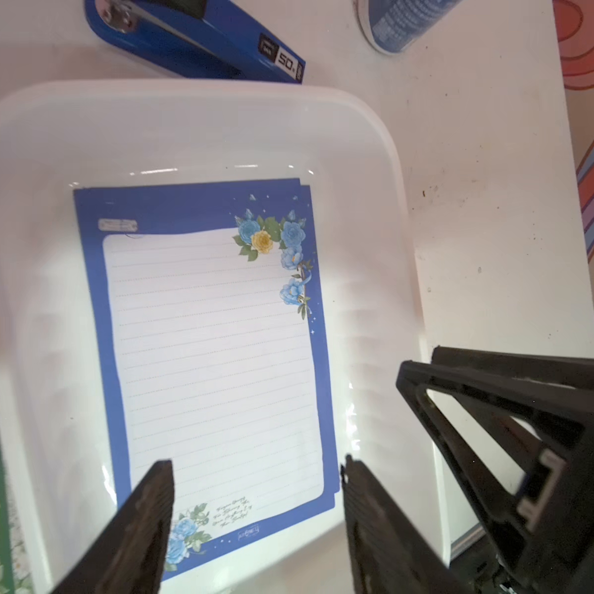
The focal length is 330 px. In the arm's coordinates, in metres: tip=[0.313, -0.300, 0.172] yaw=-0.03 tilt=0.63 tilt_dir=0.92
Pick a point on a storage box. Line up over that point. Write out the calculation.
Storage box: pixel (170, 98)
Going straight down, the gripper lands at: (171, 374)
Offset right in the image ≈ -0.012 m
Offset up in the image ≈ 0.147 m
Image right, in the arm's axes = (cos(yaw), sin(yaw)) = (cos(-0.03), sin(-0.03)) = (1.000, -0.030)
Image up, in the arm's axes = (-sin(yaw), cos(yaw)) = (0.030, 1.000)
Move = offset right × image right + offset up × image up = -0.012 × (1.000, -0.030) + 0.147 × (0.030, 1.000) = (-0.008, 0.147) m
Goal = tip + move = (0.313, -0.300) + (-0.008, 0.147) = (0.305, -0.153) m
Distance to move = √((-0.008)² + 0.147²) = 0.147 m
Lined up to begin with (within 0.02 m)? 0.147 ≥ 0.02, so no
